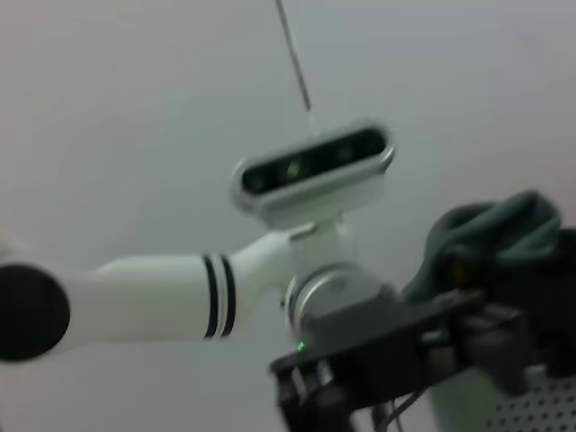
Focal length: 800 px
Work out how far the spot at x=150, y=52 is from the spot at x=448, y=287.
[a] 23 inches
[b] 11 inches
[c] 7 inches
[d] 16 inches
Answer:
d
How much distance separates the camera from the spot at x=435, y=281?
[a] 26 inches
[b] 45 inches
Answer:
a
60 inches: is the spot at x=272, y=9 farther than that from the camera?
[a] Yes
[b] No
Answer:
b
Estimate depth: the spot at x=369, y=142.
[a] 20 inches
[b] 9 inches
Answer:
a
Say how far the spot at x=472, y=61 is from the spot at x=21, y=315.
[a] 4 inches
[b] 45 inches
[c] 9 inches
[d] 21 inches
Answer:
d
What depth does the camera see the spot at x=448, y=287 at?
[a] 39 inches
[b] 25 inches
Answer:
b
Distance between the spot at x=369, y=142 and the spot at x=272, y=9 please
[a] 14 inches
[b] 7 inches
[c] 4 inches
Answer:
a
